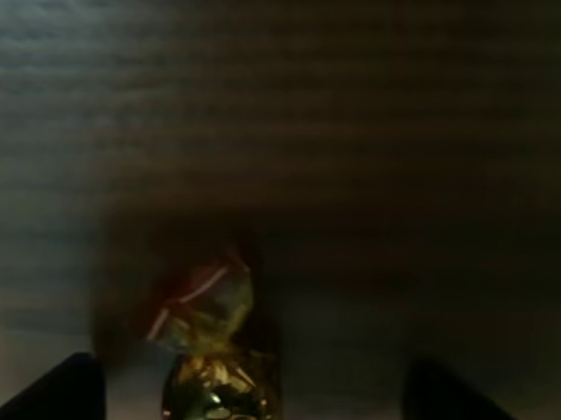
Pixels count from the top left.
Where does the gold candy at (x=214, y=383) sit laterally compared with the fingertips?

0.7 centimetres left

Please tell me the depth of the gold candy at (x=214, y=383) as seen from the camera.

8.7 centimetres

